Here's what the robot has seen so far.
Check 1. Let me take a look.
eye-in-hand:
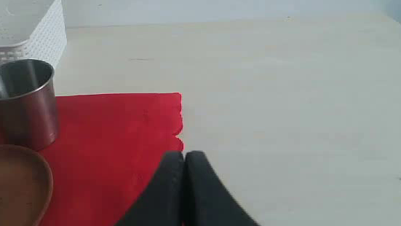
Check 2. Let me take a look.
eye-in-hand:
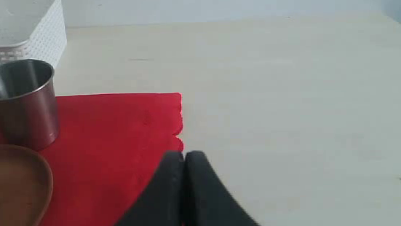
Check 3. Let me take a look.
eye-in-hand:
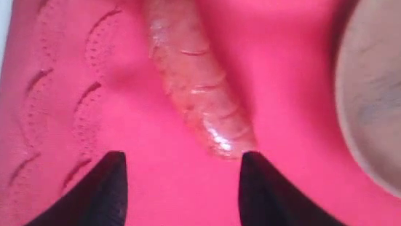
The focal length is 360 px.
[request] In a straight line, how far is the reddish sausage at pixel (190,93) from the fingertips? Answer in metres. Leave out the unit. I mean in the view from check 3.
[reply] 0.049
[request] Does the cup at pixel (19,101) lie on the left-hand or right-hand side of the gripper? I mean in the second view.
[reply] left
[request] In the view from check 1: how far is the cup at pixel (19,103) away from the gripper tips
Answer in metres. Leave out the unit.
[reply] 0.280
